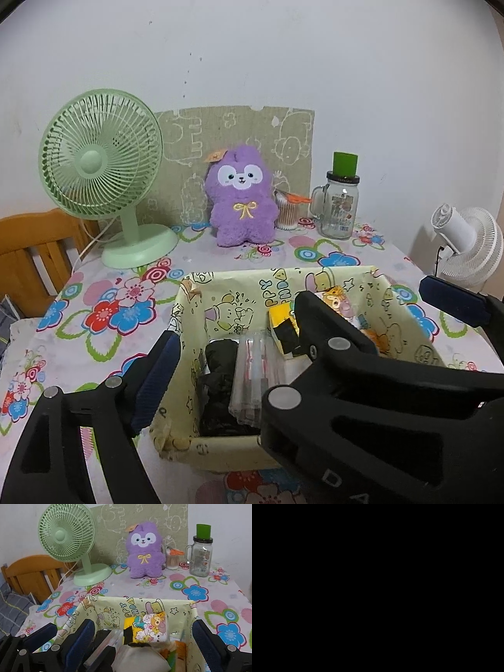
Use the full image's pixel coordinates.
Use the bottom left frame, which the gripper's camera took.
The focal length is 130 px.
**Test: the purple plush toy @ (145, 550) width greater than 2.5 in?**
yep

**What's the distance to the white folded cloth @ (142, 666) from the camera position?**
14.7 cm

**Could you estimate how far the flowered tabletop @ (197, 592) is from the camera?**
36.6 cm

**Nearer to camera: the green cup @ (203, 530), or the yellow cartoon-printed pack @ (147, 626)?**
the yellow cartoon-printed pack

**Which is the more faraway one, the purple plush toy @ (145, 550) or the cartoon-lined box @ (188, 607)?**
the purple plush toy

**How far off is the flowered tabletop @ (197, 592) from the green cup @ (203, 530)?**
20.1 cm

